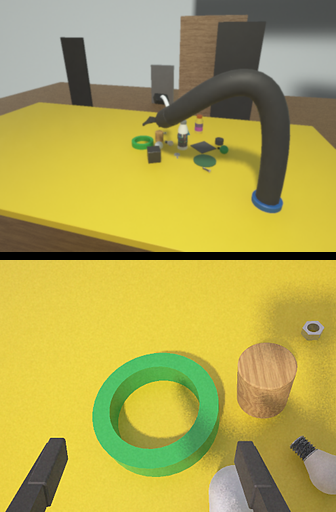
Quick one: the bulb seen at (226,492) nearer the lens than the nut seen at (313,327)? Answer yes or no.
yes

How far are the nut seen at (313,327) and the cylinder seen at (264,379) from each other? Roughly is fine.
4 in

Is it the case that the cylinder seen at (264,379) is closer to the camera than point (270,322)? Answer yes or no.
yes

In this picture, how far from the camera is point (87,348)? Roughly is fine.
13 in

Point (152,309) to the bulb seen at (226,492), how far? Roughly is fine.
9 in

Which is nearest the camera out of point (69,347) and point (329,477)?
point (329,477)

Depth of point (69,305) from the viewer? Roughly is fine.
15 in

